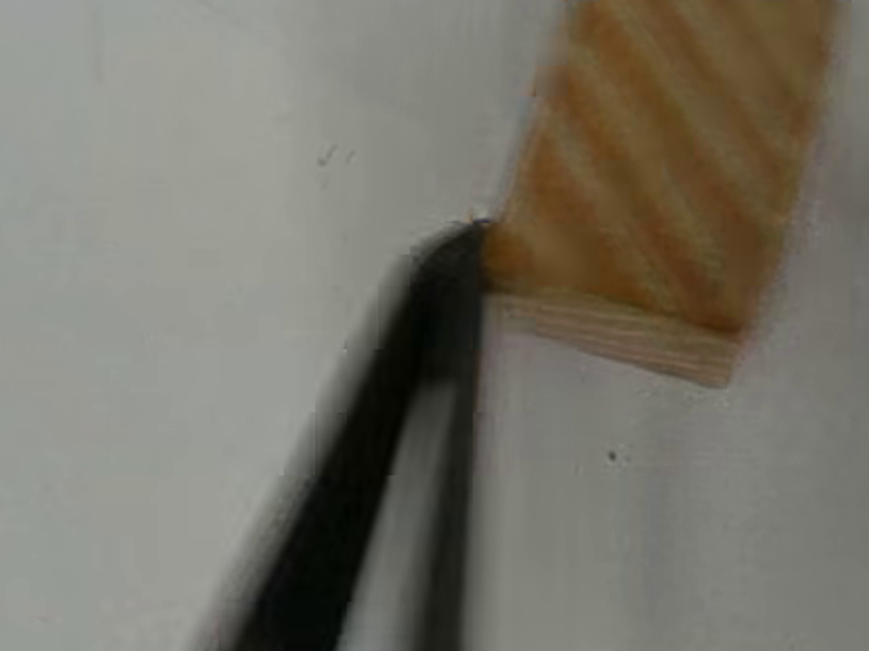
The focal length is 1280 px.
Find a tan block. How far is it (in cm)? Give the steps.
Pixel: (639, 229)
Edge pixels: (535, 109), (795, 199)
Size in the image = √((795 − 535)² + (199 − 109)²) = 275 px
True size ≈ 2.3 cm
Depth = focal length × true size ÷ size in the image = 1280 × 2.3 ÷ 275 = 10.7 cm
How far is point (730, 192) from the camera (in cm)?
10.6
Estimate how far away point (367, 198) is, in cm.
14.0
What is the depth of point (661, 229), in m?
0.106
